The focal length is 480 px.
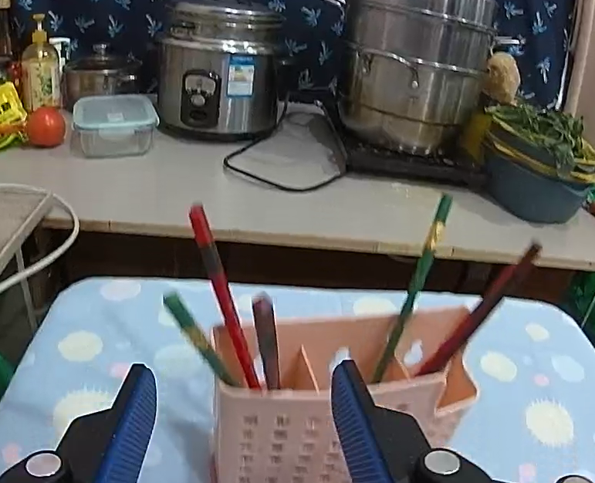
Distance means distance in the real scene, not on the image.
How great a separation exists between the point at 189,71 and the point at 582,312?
95.8 cm

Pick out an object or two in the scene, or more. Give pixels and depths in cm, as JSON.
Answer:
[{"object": "steamer pot", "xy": [422, 57], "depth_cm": 72.5}, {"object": "tomato", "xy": [45, 126], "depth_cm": 74.6}, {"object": "kitchen counter", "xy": [163, 196], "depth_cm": 65.8}, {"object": "rice cooker", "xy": [218, 69], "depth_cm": 78.3}, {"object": "pink holder", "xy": [302, 435], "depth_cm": 27.0}]

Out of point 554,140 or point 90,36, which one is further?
point 90,36

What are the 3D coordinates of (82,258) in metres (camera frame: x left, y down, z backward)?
(0.324, 0.026, -0.667)

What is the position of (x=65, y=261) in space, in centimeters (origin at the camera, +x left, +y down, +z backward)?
(36.7, 3.1, -68.8)

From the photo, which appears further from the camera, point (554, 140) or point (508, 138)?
point (508, 138)

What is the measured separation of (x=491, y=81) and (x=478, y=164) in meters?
0.201

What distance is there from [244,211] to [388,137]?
31.9cm

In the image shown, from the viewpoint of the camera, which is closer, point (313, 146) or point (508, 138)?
point (508, 138)

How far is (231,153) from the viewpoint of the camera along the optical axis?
81.9 centimetres

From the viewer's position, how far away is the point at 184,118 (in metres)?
0.824

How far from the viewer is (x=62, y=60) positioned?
0.943 metres

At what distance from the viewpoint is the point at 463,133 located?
84.6 cm

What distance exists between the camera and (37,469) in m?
0.067

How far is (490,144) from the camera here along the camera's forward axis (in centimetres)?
80.9

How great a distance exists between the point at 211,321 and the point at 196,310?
0.080ft

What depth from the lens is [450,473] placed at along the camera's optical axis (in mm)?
74

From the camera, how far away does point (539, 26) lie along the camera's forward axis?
96.3 centimetres
